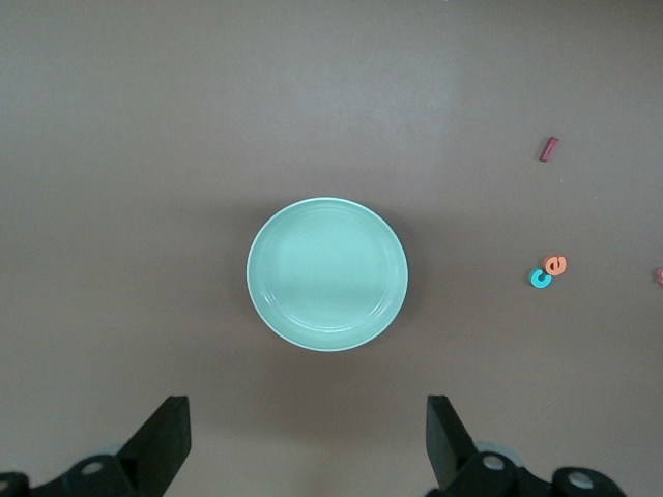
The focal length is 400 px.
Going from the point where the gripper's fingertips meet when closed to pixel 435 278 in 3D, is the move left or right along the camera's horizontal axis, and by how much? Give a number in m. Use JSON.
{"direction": "right", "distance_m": 0.139}

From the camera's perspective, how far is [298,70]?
45.9cm

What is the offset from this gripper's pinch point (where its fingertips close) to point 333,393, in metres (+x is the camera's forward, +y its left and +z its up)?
(0.396, -0.008, -0.135)

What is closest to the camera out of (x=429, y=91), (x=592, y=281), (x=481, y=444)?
(x=429, y=91)

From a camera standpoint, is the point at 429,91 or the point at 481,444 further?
the point at 481,444

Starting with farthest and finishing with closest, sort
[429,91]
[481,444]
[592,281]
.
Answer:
1. [481,444]
2. [592,281]
3. [429,91]

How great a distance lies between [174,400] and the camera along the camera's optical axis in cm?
14.6

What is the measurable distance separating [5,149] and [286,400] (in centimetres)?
48.3

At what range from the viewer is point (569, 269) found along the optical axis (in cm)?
50.4

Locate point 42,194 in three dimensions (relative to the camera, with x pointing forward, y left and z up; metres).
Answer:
(0.505, 0.371, 0.075)

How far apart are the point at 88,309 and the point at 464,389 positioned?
527 millimetres

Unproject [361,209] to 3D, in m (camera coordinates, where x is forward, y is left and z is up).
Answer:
(0.475, -0.031, 0.051)

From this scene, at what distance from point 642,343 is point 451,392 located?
0.258 m

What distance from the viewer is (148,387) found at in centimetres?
56.9

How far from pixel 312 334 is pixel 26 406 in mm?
443

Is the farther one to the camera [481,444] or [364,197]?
[481,444]

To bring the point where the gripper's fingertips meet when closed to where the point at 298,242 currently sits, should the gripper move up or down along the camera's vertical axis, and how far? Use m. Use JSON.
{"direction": "up", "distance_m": 0.075}

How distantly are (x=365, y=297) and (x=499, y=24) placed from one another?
350 mm

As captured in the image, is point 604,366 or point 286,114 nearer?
point 286,114

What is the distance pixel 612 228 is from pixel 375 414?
1.287ft

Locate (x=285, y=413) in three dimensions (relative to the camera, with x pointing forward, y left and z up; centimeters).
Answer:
(57.1, 7.0, -22.9)

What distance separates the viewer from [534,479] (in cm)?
10.5

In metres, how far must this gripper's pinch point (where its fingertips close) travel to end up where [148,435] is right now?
0.064

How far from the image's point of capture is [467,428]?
0.566 metres

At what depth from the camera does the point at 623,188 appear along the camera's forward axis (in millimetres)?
478

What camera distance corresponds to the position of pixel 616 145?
1.528 feet

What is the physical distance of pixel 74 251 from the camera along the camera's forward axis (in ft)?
1.715
